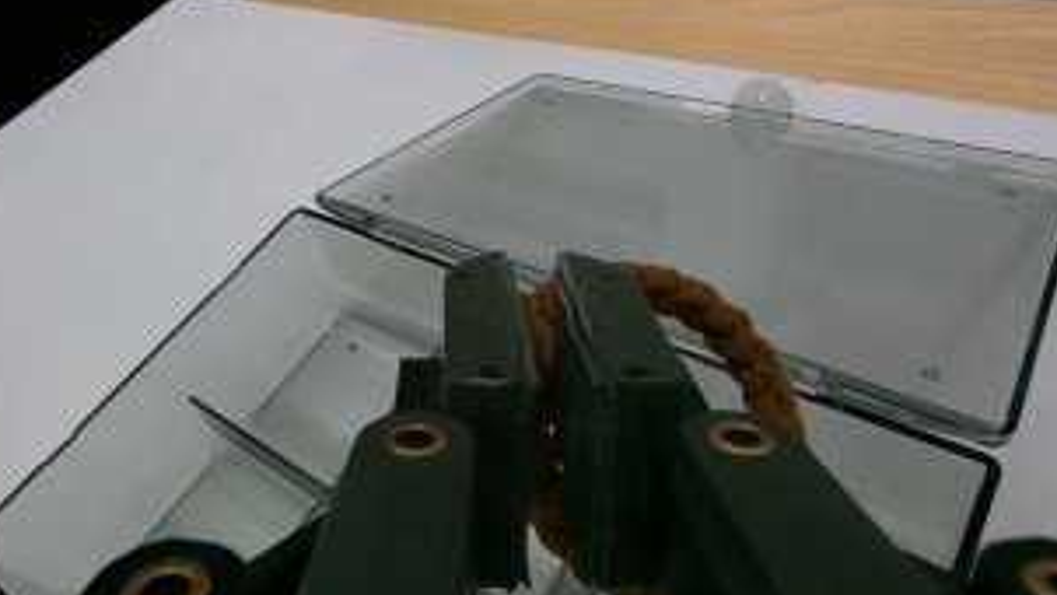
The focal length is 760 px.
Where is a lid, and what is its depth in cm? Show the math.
Location: (880, 239)
Edges: (419, 140), (1044, 308)
Apparent span = sqrt((1044 - 419)^2 + (308 - 140)^2) = 647 px
True span ≈ 18.7 cm
Depth = focal length * true span / apparent span = 760 * 18.7 / 647 = 22.0 cm
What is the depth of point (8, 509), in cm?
18.0
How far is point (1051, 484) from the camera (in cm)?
16.2
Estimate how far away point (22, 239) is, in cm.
34.8
